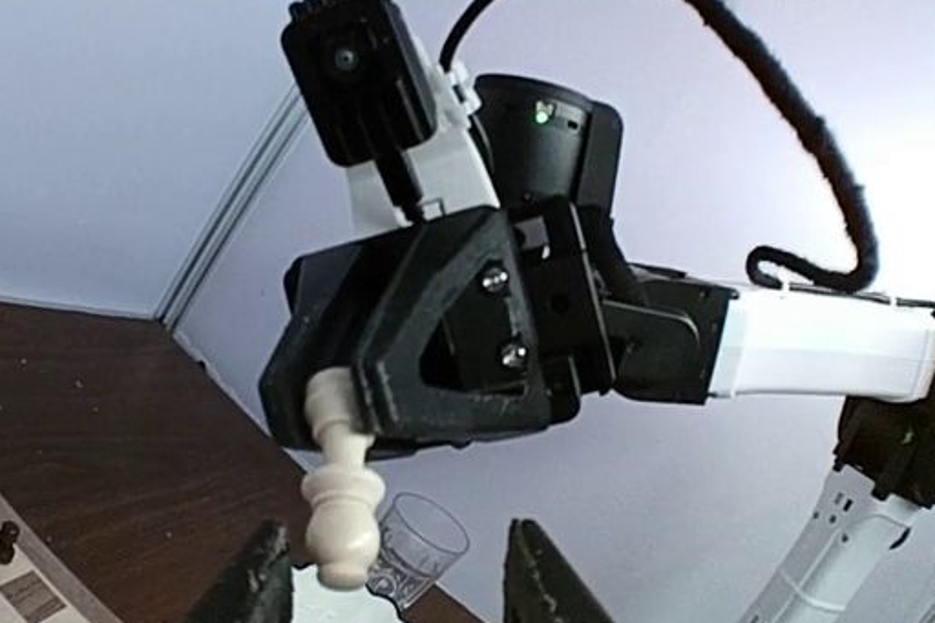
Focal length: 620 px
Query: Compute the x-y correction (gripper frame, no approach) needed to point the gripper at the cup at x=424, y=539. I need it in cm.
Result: In the tool frame, pointing the fingers straight at the cup at x=424, y=539 calls for a shift of 2.2 cm right and 35.6 cm down.
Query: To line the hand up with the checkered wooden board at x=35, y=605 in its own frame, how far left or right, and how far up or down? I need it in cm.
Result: The gripper should go 19.8 cm left and 20.6 cm down.
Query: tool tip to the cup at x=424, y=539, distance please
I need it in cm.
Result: approx 44.7 cm
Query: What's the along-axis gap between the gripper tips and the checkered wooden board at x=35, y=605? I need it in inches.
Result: Roughly 3.2 in.
